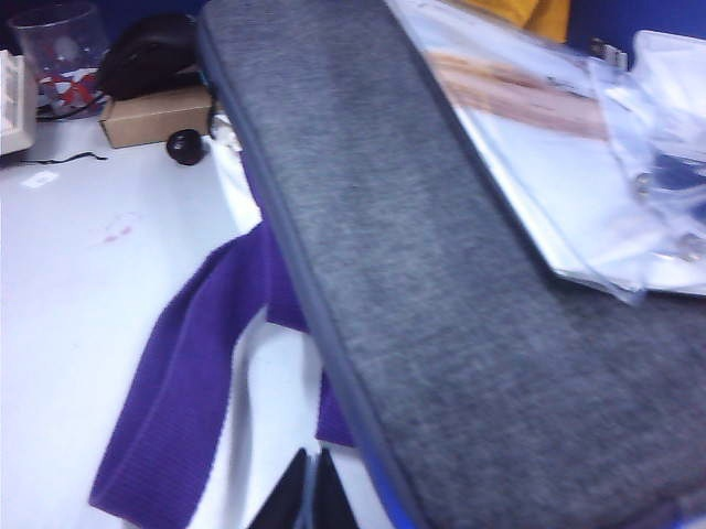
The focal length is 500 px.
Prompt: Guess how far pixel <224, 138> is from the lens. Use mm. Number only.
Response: 321

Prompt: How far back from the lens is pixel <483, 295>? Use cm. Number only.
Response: 17.3

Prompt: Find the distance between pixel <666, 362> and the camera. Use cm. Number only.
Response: 15.2

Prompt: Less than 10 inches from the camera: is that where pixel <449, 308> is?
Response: Yes

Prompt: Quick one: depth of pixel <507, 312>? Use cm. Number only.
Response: 16.7

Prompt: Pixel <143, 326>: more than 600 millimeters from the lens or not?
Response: No

